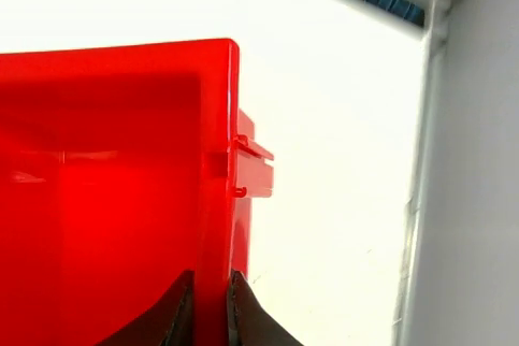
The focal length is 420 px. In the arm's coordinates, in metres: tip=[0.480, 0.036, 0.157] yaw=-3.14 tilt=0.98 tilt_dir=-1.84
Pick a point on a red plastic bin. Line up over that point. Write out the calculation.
Red plastic bin: pixel (72, 178)
Where the gripper would land: (140, 266)
Gap right in the image ≈ -0.047 m
Gap up in the image ≈ 0.043 m
Image right, in the arm's axes = (cos(yaw), sin(yaw)) = (cos(-3.14), sin(-3.14)) = (-1.000, -0.002)
Image up, in the arm's axes = (-sin(yaw), cos(yaw)) = (0.002, -1.000)
Move = gap right · image right + gap up · image up = -0.047 · (-1.000, -0.002) + 0.043 · (0.002, -1.000) = (0.047, -0.043) m
Goal = tip + move = (0.480, 0.036) + (0.047, -0.043) = (0.527, -0.007) m
Distance to move = √(0.047² + (-0.043)²) = 0.064 m
Lined up before moving (within 0.02 m)? 0.064 ≥ 0.02, so no
